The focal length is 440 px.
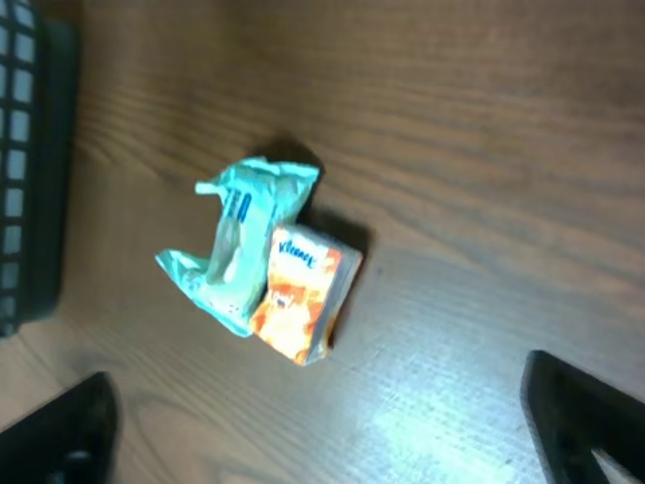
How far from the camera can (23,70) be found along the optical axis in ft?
1.26

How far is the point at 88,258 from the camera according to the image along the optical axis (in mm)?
435

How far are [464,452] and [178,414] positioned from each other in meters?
0.24

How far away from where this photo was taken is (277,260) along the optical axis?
10.41 inches

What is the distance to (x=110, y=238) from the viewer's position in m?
0.41

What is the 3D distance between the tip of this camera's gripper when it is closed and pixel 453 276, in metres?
0.16

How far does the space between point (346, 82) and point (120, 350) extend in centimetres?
32.5

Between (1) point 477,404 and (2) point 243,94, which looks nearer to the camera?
(1) point 477,404

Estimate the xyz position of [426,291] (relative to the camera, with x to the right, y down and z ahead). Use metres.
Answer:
(0.059, 0.028, 0.249)

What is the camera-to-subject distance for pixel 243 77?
0.31 m

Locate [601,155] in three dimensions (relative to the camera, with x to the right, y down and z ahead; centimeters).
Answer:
(12.8, -4.0, 20.3)

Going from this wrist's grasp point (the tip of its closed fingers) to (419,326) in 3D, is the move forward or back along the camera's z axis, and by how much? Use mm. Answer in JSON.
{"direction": "forward", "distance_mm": 157}

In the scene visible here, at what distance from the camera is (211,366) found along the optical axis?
346mm

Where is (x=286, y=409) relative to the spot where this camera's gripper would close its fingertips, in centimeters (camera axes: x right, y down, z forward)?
(-2.2, 8.4, 21.2)

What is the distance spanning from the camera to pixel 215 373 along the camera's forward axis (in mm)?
344

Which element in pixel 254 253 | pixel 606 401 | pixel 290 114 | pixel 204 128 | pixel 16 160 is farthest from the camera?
pixel 16 160

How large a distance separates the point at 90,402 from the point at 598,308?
21.3 centimetres

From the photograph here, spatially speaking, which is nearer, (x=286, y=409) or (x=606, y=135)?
(x=606, y=135)

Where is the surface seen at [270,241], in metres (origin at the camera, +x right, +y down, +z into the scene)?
(-0.033, 0.000, 0.273)

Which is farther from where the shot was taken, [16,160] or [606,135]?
[16,160]

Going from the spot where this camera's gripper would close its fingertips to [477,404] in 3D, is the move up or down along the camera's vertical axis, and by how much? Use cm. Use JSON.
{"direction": "down", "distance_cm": 5.3}

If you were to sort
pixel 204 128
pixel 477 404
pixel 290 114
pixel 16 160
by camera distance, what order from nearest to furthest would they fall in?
1. pixel 477 404
2. pixel 290 114
3. pixel 204 128
4. pixel 16 160

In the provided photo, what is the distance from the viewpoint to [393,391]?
0.26 metres

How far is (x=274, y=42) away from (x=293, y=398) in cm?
24.7

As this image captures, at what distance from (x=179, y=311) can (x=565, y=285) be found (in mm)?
284

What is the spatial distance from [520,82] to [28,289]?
1.562ft

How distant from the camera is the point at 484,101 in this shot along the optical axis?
0.749 ft
